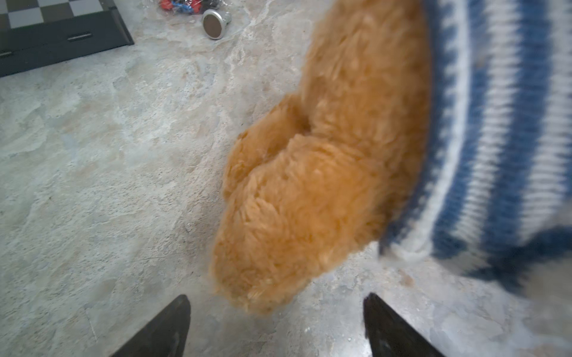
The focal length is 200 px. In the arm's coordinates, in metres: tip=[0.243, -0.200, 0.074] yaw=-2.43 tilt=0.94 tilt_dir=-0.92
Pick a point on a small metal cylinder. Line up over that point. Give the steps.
Small metal cylinder: pixel (214, 25)
Going straight down, the gripper lands at: (267, 303)
Error right in the image ~ -0.074 m
Error up in the image ~ 0.300 m
Image right, in the arm's axes = (cos(yaw), sin(yaw)) = (cos(-2.43), sin(-2.43)) = (-0.757, -0.653)
Image up, in the arm's axes = (-sin(yaw), cos(yaw)) = (0.653, -0.757)
Move = error right * image right + error up * image up = -0.074 * (-0.757, -0.653) + 0.300 * (0.653, -0.757) = (0.252, -0.179) m
New position = tip + move = (0.243, -0.200) + (0.252, -0.179) = (0.495, -0.379) m
Distance to move = sqrt(0.252**2 + (-0.179)**2) = 0.309 m
Lined up to begin with (within 0.02 m)? 0.309 >= 0.02, so no
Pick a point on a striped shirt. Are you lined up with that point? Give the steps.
Striped shirt: pixel (494, 124)
Going straight down, the gripper lands at: (267, 303)
Error right in the image ~ 0.048 m
Error up in the image ~ 0.038 m
Image right, in the arm's axes = (cos(yaw), sin(yaw)) = (cos(-2.43), sin(-2.43)) = (-0.757, -0.653)
Image up, in the arm's axes = (-sin(yaw), cos(yaw)) = (0.653, -0.757)
Move = error right * image right + error up * image up = 0.048 * (-0.757, -0.653) + 0.038 * (0.653, -0.757) = (-0.012, -0.060) m
New position = tip + move = (0.243, -0.200) + (-0.012, -0.060) = (0.231, -0.260) m
Distance to move = sqrt((-0.012)**2 + (-0.060)**2) = 0.061 m
Lined up (within 0.02 m)? 0.061 >= 0.02, so no
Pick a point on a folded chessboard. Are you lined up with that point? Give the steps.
Folded chessboard: pixel (61, 30)
Going straight down, the gripper lands at: (267, 303)
Error right in the image ~ -0.227 m
Error up in the image ~ 0.247 m
Image right, in the arm's axes = (cos(yaw), sin(yaw)) = (cos(-2.43), sin(-2.43)) = (-0.757, -0.653)
Image up, in the arm's axes = (-sin(yaw), cos(yaw)) = (0.653, -0.757)
Move = error right * image right + error up * image up = -0.227 * (-0.757, -0.653) + 0.247 * (0.653, -0.757) = (0.333, -0.039) m
New position = tip + move = (0.243, -0.200) + (0.333, -0.039) = (0.576, -0.239) m
Distance to move = sqrt(0.333**2 + (-0.039)**2) = 0.335 m
Lined up (within 0.02 m)? 0.335 >= 0.02, so no
